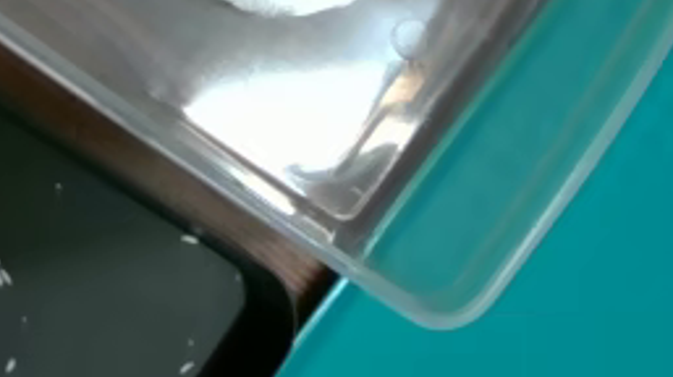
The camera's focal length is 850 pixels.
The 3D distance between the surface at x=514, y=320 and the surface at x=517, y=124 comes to 0.109 m.
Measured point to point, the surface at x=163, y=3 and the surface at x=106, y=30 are 0.024 m apart.
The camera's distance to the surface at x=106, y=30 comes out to 0.313 m.
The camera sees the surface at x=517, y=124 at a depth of 0.315 m.
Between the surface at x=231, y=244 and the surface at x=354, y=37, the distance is 0.097 m.
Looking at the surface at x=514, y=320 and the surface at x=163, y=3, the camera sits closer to the surface at x=163, y=3.
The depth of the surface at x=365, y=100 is 0.348 m.
